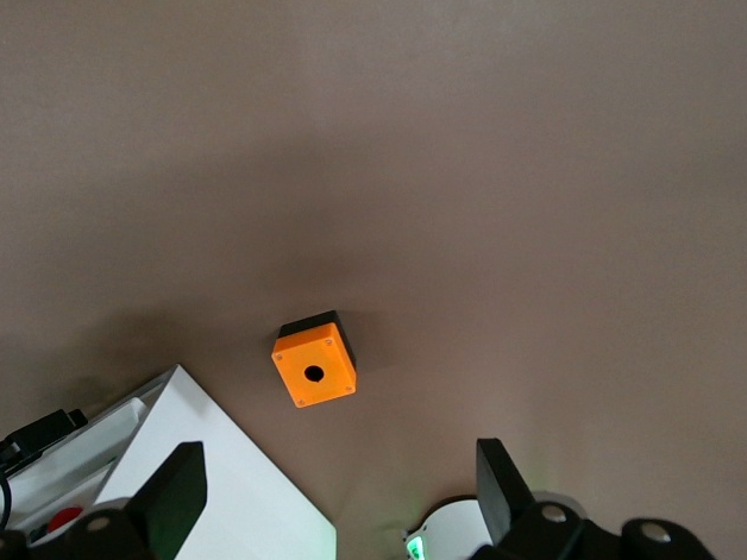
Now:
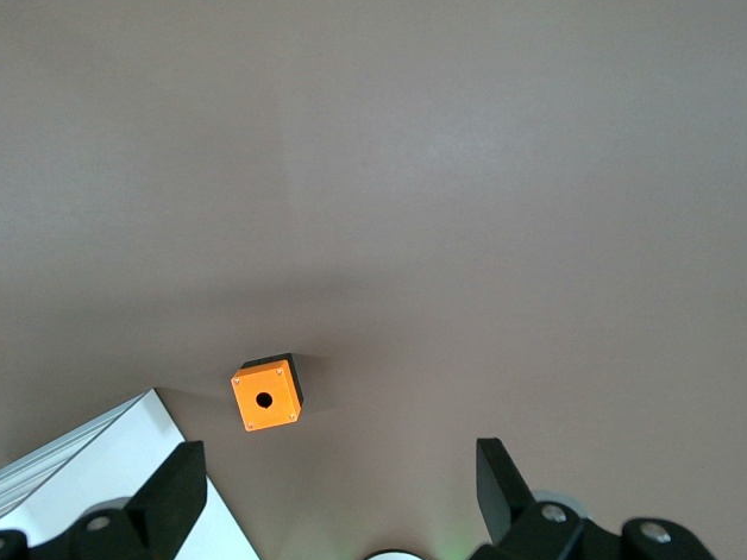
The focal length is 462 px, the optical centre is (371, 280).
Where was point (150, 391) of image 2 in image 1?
[177, 369]
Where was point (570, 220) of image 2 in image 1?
[693, 112]
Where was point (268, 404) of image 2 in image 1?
[319, 378]
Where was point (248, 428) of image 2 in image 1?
[298, 405]
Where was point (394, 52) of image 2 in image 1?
out of view
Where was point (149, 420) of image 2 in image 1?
[183, 404]
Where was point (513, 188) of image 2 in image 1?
[617, 74]
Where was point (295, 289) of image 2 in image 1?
[334, 236]
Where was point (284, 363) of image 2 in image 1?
[332, 328]
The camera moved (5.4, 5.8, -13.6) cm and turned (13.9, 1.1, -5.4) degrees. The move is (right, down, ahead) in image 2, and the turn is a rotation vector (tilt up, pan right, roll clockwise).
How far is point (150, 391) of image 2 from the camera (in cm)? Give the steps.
Match in image 1: (177, 369)
Lens distortion: small
Without the rotation = (177, 369) rotated by (-13.9, -1.1, 5.4) degrees = (137, 473)
Parallax in y = 473 - 391 = 82 px
Pixels from centre = 473 - 280 = 193 px
Depth = (focal length * move down - pixels from centre * move ahead) / parallax = (462 * 5.8 - 193 * (-13.6)) / 82 = (2679.6 - (-2624.8)) / 82 = 5304.4 / 82 = 64.7 cm
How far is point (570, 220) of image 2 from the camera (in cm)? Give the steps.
Match in image 1: (693, 112)
Lens distortion: small
Without the rotation = (693, 112) rotated by (-13.9, -1.1, 5.4) degrees = (674, 260)
Parallax in x = 674 - 570 = 104 px
Pixels from centre = 674 - 371 = 303 px
Depth = (focal length * move right - pixels from centre * move ahead) / parallax = (462 * 5.4 - 303 * (-13.6)) / 104 = (2494.8 - (-4120.8)) / 104 = 6615.6 / 104 = 63.6 cm
